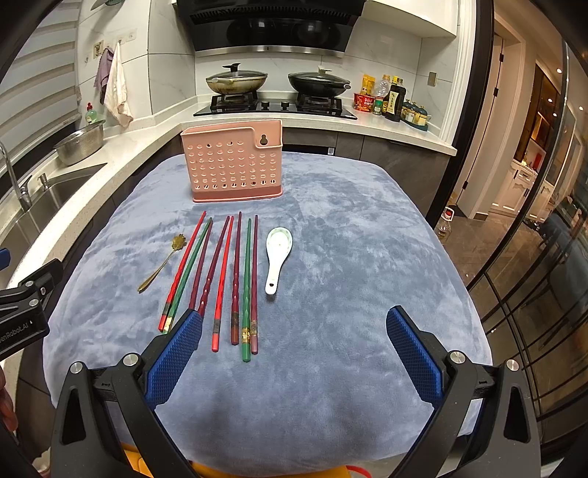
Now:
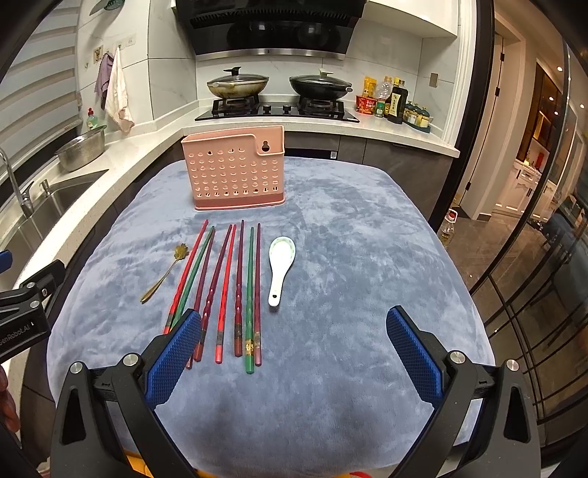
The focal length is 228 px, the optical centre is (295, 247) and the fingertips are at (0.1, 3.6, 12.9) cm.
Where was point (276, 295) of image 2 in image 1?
[272, 284]
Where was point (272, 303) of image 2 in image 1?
[269, 291]
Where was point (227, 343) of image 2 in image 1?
[224, 331]
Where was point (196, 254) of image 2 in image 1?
[193, 244]
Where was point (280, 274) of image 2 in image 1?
[277, 264]
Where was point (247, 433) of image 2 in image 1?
[243, 423]
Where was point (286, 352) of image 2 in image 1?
[283, 340]
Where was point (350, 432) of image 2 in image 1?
[347, 421]
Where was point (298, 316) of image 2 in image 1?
[295, 305]
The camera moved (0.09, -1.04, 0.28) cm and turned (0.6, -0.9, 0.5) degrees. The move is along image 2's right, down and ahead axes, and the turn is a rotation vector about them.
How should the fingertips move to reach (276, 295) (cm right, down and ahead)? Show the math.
Same point in image 1: (272, 284)
Lens distortion: small
Without the rotation = (272, 284) rotated by (-0.6, 0.9, -0.5) degrees = (276, 287)
Disparity in y = 287 - 295 = -8 px, too small to triangulate
Depth by eye ~ 27.3 cm
Right of the camera ~ -2.3 cm
Down from the camera ~ 5.9 cm
From the fingertips = (right, down, depth) - fingertips = (-2.3, 5.9, 27.3) - (0.1, 3.6, 12.9) = (-2.4, 2.3, 14.4) cm
If I closed now, would that point be between the fingertips? no
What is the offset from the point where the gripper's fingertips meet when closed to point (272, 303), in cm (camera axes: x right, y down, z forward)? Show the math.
Same point in image 1: (269, 291)
Lens distortion: small
Without the rotation = (269, 291) rotated by (-0.6, 0.9, -0.5) degrees = (273, 294)
Disparity in y = 294 - 303 = -9 px, too small to triangulate
Depth by eye ~ 26.0 cm
Right of the camera = (x - centre x) * depth / focal length = (272 - 295) * 26.0 / 228 = -2.6 cm
Down from the camera = (y - centre y) * depth / focal length = (303 - 247) * 26.0 / 228 = 6.4 cm
From the fingertips = (right, down, depth) - fingertips = (-2.6, 6.4, 26.0) - (0.1, 3.6, 12.9) = (-2.7, 2.8, 13.1) cm
If I closed now, would that point be between the fingertips? no
